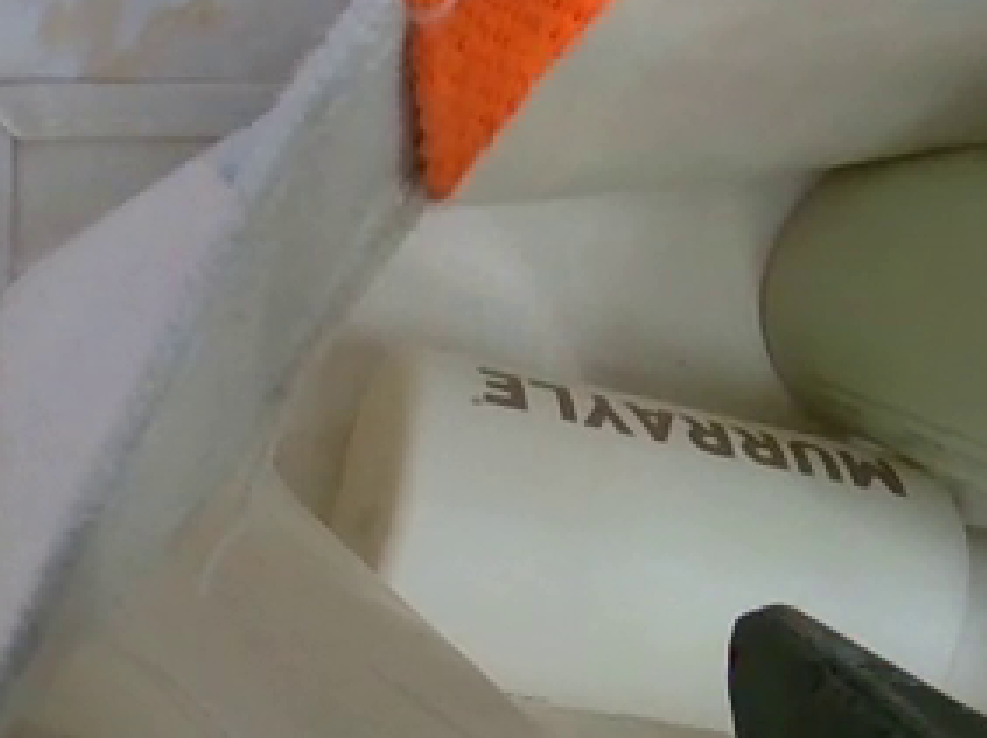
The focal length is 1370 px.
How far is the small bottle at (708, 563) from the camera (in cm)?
27.6
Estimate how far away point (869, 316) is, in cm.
27.7
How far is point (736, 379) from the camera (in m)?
0.325
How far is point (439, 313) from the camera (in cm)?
31.4
